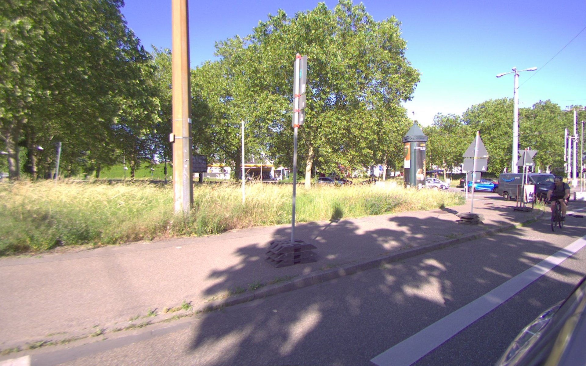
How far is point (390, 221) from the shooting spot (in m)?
9.54

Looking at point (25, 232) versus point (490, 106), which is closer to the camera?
point (25, 232)

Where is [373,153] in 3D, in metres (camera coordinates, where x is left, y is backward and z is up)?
(-8.44, -30.30, 2.53)

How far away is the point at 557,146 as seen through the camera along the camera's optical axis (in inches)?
2487

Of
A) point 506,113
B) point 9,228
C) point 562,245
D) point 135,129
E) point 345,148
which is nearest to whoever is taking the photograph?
point 9,228

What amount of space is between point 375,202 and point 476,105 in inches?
3262

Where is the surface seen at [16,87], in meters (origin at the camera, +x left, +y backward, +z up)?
(10.82, -12.00, 3.52)

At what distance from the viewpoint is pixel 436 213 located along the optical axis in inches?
466

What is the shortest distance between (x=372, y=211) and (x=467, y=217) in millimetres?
3078

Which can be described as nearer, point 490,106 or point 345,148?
point 345,148

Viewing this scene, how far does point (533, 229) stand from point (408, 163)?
11.9 m

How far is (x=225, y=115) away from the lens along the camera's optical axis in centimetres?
3023

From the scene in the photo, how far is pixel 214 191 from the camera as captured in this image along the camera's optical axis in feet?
30.7

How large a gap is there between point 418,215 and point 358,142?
1784cm

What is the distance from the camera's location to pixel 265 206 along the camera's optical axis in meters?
8.97

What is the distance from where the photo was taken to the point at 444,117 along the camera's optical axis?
6139 centimetres

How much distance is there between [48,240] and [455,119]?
67808 millimetres

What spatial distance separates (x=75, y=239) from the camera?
230 inches

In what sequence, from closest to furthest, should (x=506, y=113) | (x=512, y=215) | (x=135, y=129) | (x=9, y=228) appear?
(x=9, y=228) < (x=512, y=215) < (x=135, y=129) < (x=506, y=113)

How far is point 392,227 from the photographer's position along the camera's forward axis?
860cm

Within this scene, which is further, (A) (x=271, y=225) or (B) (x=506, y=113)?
(B) (x=506, y=113)

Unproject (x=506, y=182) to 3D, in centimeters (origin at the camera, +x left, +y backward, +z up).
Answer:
(-1810, -2522, -23)

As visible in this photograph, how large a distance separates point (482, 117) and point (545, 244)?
80.9m
